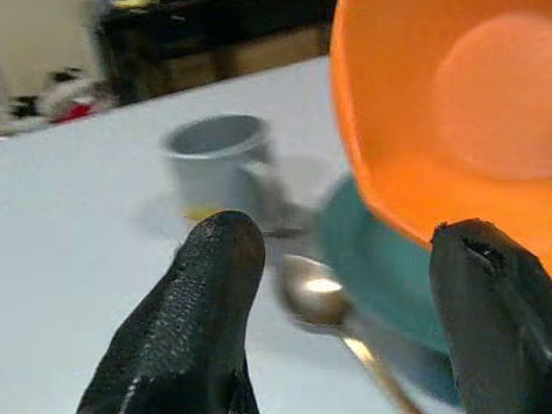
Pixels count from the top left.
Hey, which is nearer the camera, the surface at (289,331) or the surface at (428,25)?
surface at (428,25)
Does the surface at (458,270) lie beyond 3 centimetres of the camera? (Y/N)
Y
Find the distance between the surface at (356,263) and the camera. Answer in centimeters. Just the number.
30.3
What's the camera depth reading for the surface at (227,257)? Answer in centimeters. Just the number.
7.7
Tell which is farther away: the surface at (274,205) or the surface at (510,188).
surface at (274,205)
